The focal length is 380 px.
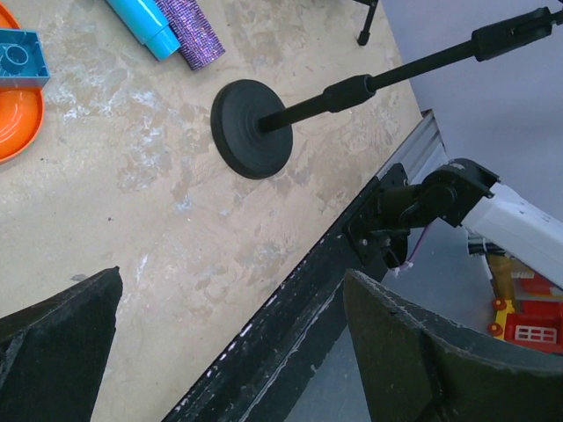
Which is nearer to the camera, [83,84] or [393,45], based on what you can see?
[83,84]

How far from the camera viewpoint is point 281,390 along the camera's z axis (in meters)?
0.404

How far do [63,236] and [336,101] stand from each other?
0.819 ft

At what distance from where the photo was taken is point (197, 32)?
1.124ft

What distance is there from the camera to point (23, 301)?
0.248m

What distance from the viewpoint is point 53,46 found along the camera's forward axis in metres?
0.280

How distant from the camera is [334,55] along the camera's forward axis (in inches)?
22.05

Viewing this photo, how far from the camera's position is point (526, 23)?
0.242 metres

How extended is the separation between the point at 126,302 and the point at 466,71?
69.1 cm

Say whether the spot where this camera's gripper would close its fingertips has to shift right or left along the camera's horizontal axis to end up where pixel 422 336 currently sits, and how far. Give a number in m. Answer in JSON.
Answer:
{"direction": "right", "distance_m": 0.051}

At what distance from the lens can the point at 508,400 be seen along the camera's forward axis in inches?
2.27

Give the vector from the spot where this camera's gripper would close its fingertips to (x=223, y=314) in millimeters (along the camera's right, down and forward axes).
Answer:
(-38, 77, 224)

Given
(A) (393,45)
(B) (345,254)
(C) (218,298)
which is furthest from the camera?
(A) (393,45)

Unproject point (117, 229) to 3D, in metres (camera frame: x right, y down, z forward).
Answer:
(-0.136, 0.016, 0.303)

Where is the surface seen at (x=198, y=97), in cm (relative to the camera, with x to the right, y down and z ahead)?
(-8.4, -11.5, 37.6)

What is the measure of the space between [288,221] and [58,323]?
366 mm

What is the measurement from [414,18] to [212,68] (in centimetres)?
47.5

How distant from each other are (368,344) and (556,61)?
70.4cm

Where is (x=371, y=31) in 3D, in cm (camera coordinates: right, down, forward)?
(15.1, -30.3, 65.0)

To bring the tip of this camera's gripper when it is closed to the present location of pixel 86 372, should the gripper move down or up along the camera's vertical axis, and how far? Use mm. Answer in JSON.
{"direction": "down", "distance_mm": 23}

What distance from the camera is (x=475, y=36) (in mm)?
258

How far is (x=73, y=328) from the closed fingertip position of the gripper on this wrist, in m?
0.061

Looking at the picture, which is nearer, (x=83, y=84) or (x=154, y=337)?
(x=83, y=84)

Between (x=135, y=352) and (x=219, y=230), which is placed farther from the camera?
(x=219, y=230)

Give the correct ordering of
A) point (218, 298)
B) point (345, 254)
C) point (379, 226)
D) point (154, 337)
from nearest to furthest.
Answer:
point (154, 337)
point (218, 298)
point (345, 254)
point (379, 226)

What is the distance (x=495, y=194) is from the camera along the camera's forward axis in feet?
1.533

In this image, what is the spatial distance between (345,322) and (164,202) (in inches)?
11.42
